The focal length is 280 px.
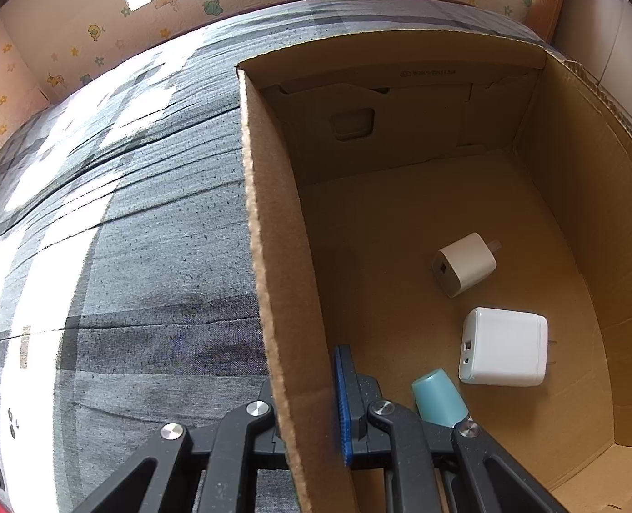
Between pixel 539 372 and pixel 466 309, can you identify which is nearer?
pixel 539 372

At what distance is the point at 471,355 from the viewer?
0.123 meters

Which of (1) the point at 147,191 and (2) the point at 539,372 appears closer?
(2) the point at 539,372

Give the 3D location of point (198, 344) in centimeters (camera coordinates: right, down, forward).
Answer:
(-7.9, 5.7, 16.9)

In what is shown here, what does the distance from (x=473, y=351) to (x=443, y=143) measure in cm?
15.8

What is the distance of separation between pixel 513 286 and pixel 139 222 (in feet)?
1.052

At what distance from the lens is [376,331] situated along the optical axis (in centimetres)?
15.9

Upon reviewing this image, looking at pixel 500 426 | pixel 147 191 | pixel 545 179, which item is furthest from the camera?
pixel 147 191

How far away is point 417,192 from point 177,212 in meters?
0.203

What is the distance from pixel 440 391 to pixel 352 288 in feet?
0.269

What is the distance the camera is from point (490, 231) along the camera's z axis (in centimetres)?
17.5

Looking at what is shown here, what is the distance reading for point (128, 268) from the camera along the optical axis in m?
0.210

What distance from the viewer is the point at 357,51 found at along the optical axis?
0.404 ft

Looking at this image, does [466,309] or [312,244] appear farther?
[312,244]

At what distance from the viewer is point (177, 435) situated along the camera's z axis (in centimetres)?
6.0

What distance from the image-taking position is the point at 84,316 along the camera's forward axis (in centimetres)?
19.2

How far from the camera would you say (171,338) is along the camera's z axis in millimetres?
174

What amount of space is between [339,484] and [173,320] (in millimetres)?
162

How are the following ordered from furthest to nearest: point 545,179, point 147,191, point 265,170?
1. point 147,191
2. point 545,179
3. point 265,170

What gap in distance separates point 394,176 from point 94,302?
284 mm

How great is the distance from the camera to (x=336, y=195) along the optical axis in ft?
0.672

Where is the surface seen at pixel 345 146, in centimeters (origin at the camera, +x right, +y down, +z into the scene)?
(2.0, -7.8, 18.6)

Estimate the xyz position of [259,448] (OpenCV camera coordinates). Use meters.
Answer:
(-0.016, 0.052, 0.062)
